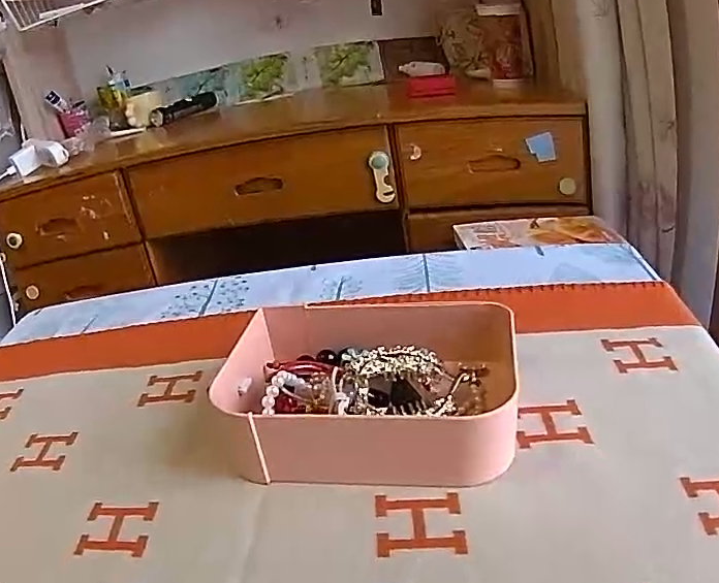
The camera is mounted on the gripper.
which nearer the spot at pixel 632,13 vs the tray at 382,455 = tray at 382,455
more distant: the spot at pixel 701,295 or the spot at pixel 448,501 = spot at pixel 701,295
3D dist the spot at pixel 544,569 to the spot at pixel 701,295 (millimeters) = 853
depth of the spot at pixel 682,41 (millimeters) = 874
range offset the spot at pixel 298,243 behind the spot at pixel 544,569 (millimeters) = 1015
